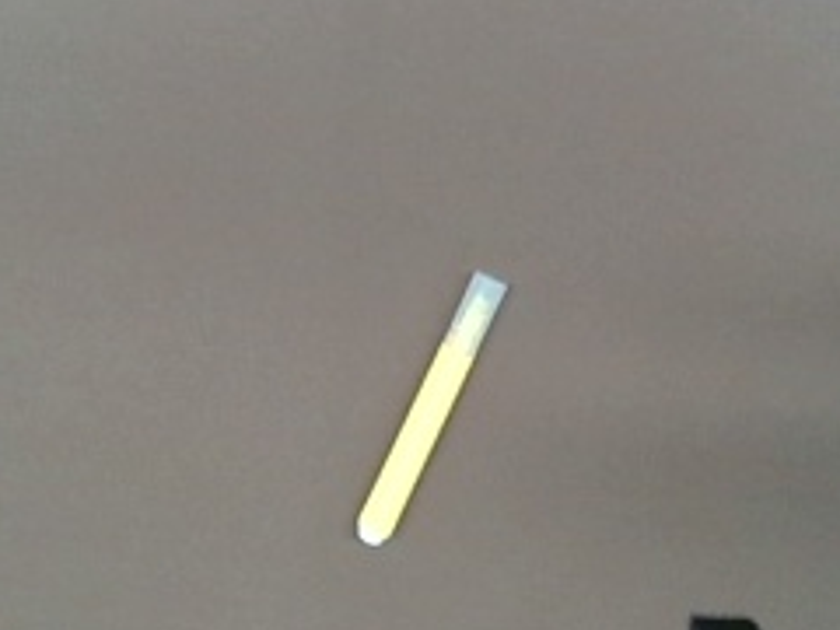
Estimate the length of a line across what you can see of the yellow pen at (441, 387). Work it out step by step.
Physical size ≈ 13.1 cm
Edges: (368, 540), (494, 278)
Size in the image = √((494 - 368)² + (540 - 278)²) = 291 px
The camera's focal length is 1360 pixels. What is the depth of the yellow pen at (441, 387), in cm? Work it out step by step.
Distance from the camera = focal length × physical size / size in the image = 1360 × 13.1 / 291 = 61.2 cm
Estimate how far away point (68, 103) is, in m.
0.583
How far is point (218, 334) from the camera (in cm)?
59.6
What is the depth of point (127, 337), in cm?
59.7
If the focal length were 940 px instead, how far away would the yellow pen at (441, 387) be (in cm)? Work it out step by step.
Distance from the camera = focal length × physical size / size in the image = 940 × 13.1 / 291 = 42.3 cm
